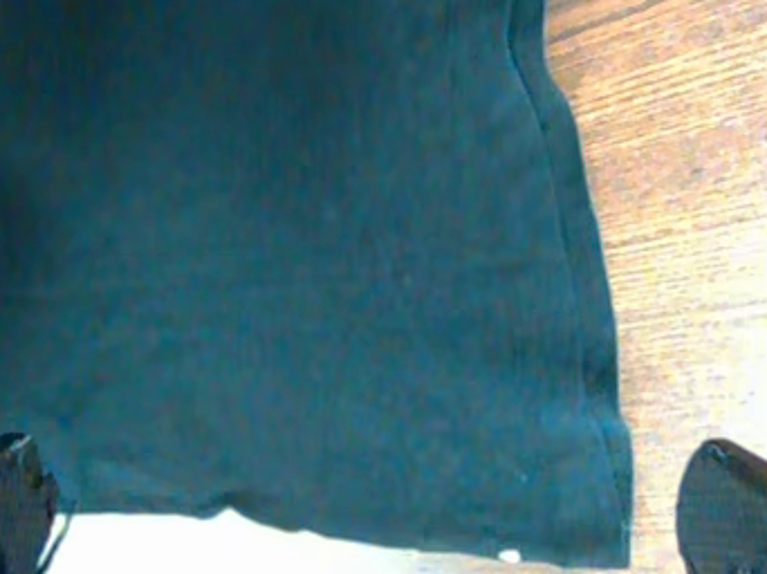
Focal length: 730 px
Determine whether the dark fabric at (124, 110) is positioned to the right of the gripper in the frame. Format: JSON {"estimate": false}
With 0.55 m more along my pointing direction, would I still be short of the dark fabric at (124, 110)? Format: JSON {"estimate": false}
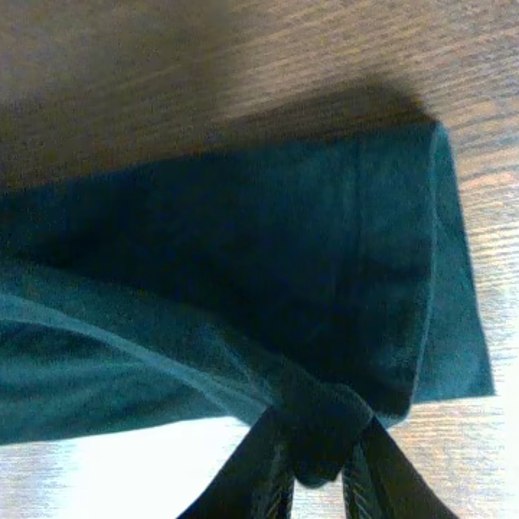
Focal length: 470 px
Determine whether the navy garment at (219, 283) is positioned to the right of the gripper in the frame. Format: JSON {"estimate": false}
With 0.068 m more along my pointing direction, would I still be short of the navy garment? Format: JSON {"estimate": true}
